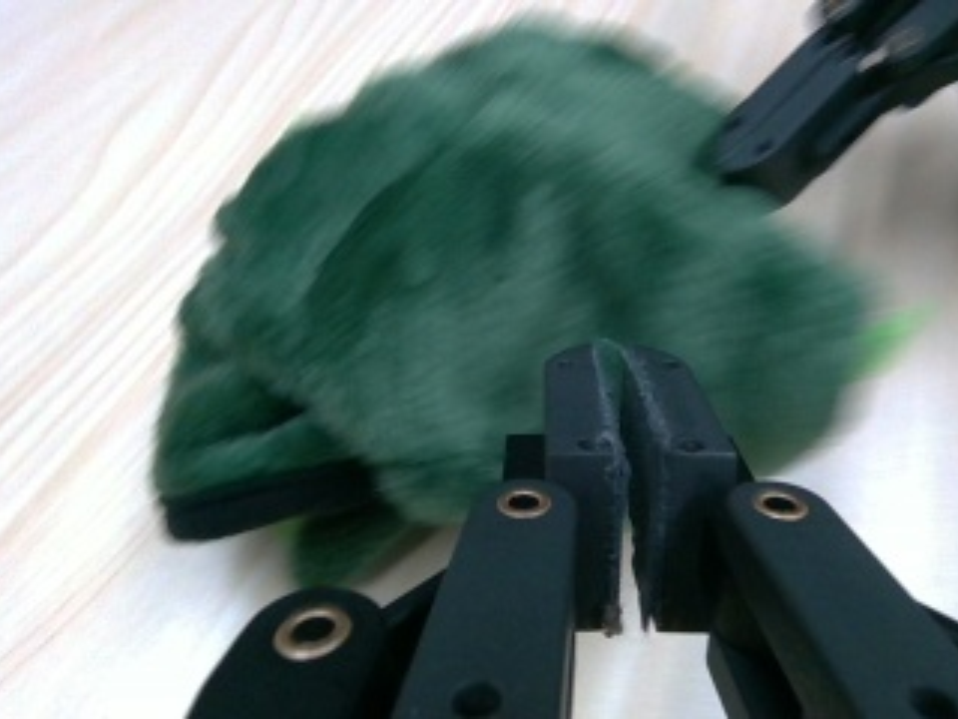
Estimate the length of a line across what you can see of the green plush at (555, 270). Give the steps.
Actual size: about 13.1 cm
Endpoints: (179, 367), (765, 217)
Apparent size = sqrt((765 - 179)^2 + (367 - 217)^2) = 605 px
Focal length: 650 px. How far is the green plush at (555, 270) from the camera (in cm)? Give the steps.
Depth = focal length * actual size / apparent size = 650 * 13.1 / 605 = 14.1 cm
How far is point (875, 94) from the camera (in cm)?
15.2
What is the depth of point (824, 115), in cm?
15.1
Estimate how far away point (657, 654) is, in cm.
14.9
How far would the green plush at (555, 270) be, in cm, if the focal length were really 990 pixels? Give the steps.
Depth = focal length * actual size / apparent size = 990 * 13.1 / 605 = 21.4 cm
